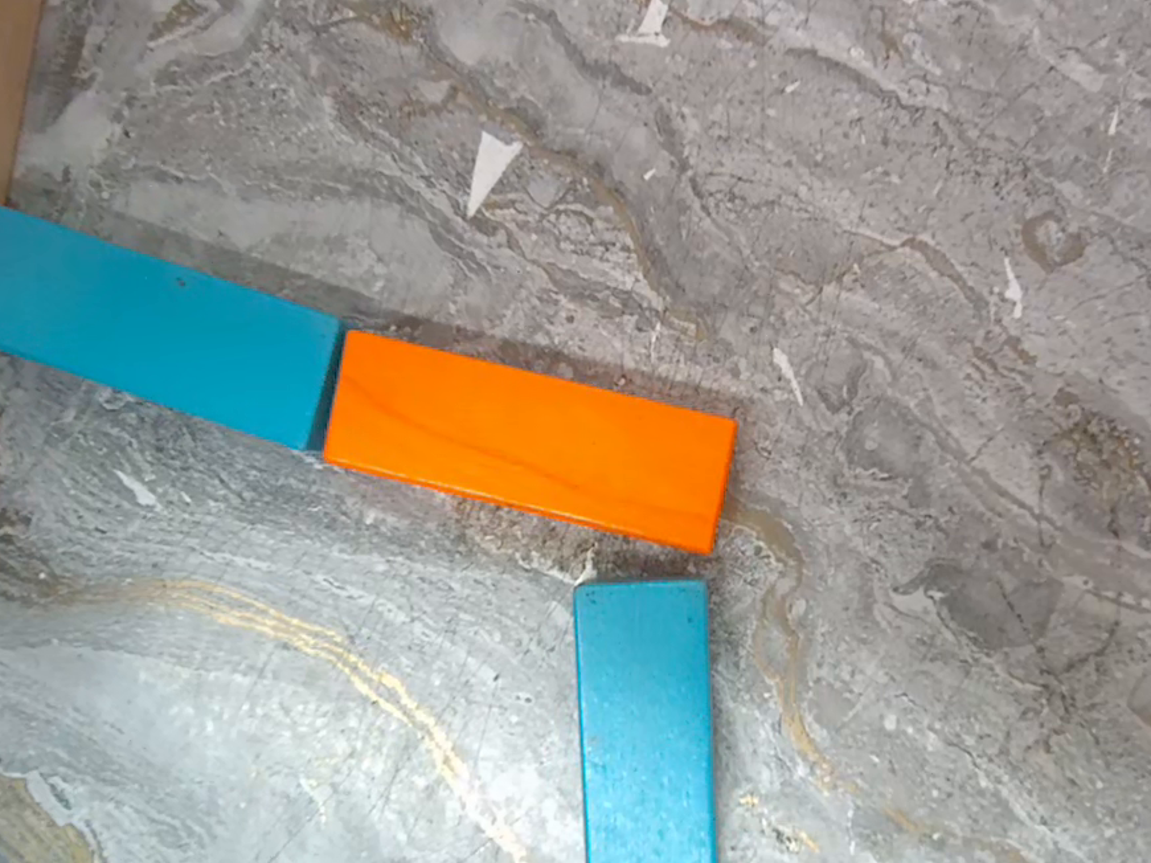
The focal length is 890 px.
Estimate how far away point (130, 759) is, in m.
0.22
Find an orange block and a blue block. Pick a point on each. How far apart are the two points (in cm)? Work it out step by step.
Orange block: pixel (451, 421), depth ≈ 20.2 cm
Blue block: pixel (54, 295), depth ≈ 20.5 cm
Gap across the image ≈ 9.6 cm
Depth gap = 20.5 - 20.2 = 0.3 cm
Distance = sqrt(gap across the image^2 + depth gap^2) = sqrt(9.6^2 + 0.3^2) = 9.6 cm
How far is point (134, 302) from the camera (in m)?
0.20
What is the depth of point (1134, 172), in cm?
20.7
